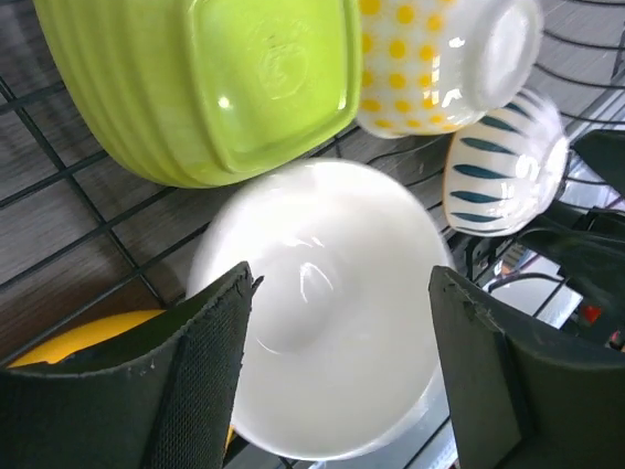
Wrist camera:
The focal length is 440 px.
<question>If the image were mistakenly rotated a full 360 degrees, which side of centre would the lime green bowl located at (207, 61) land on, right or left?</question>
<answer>left</answer>
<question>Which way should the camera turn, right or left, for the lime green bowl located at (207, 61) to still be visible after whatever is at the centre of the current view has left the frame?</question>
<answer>left</answer>
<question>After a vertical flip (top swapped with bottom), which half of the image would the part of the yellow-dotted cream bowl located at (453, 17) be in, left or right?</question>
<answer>right</answer>
